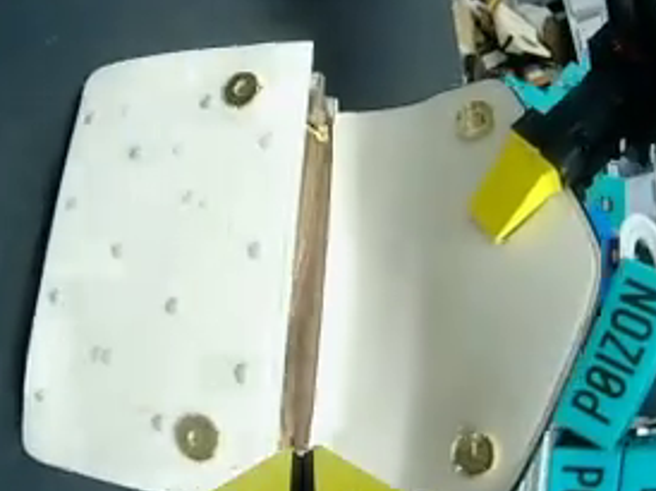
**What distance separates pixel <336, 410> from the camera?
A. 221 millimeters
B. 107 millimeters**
A.

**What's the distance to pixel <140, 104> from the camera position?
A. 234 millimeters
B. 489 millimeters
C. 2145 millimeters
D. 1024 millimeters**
A.

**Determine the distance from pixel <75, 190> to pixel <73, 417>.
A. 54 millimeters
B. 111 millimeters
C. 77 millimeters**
B.

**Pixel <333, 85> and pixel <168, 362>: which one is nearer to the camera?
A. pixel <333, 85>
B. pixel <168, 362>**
B.

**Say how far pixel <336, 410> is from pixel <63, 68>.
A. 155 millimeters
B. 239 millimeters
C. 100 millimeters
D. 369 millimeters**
B.

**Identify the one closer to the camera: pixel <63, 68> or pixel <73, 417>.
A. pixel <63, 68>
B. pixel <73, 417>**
B.

